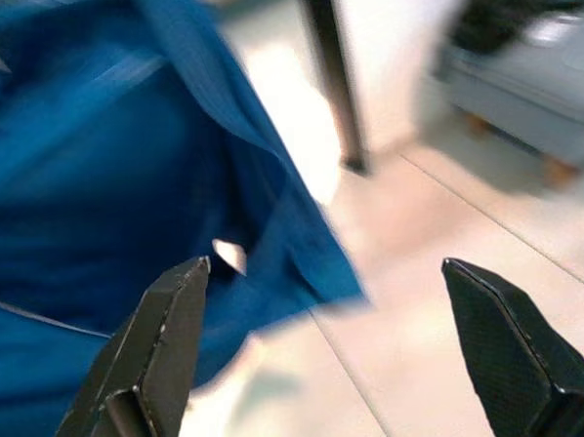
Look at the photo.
### Determine whether the spot at (541,436) is located at a distance greater than 50 mm from the camera.
A: Yes
B: No
A

### Could you check if the spot at (514,311) is closer to the camera than 100 mm?
A: No
B: Yes
B

### Determine the distance from the spot at (514,311) to the spot at (563,86).
A: 904 mm
B: 629 mm
C: 437 mm
D: 304 mm
A

### What's the distance to the spot at (149,374) from the camera position?
A: 7 mm
B: 71 mm
C: 33 mm
D: 15 mm
B

### How far is it from the spot at (541,436) over to the spot at (558,399), in mm?
13 mm

### How far are the spot at (559,143) and the spot at (341,398) from each other?
A: 416 mm
B: 734 mm
B

### What's the depth of the spot at (341,398) in this frame?
A: 812 mm
B: 502 mm
C: 310 mm
A

### Give me the depth of the spot at (563,86).
A: 422 mm
B: 229 mm
C: 778 mm
C

